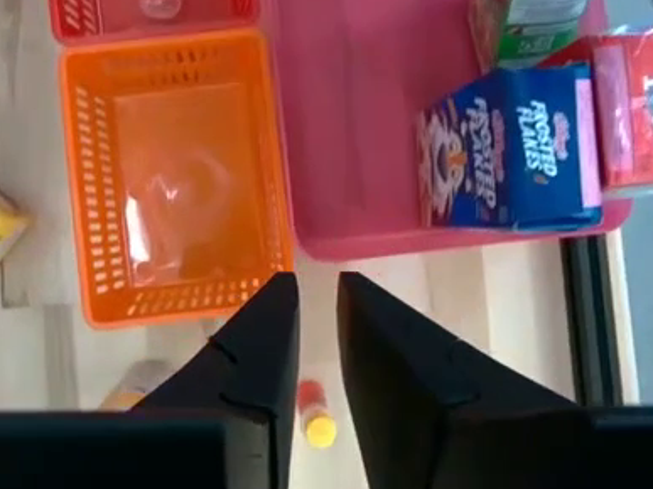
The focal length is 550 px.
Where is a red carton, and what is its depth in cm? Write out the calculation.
Location: (645, 107)
Opposite edges: (609, 33), (640, 190)
Size in the image = √((640 − 609)² + (190 − 33)²) = 160 px
Physical size ≈ 6.9 cm
Depth = focal length × physical size ÷ size in the image = 550 × 6.9 ÷ 160 = 23.7 cm
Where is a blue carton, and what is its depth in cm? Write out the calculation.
Location: (508, 144)
Opposite edges: (504, 69), (515, 230)
Size in the image = √((515 − 504)² + (230 − 69)²) = 161 px
Physical size ≈ 6.9 cm
Depth = focal length × physical size ÷ size in the image = 550 × 6.9 ÷ 161 = 23.6 cm
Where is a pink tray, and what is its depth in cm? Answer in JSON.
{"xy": [382, 108], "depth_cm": 35.8}
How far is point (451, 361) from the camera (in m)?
0.070
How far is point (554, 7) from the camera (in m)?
0.274
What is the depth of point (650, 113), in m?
0.232
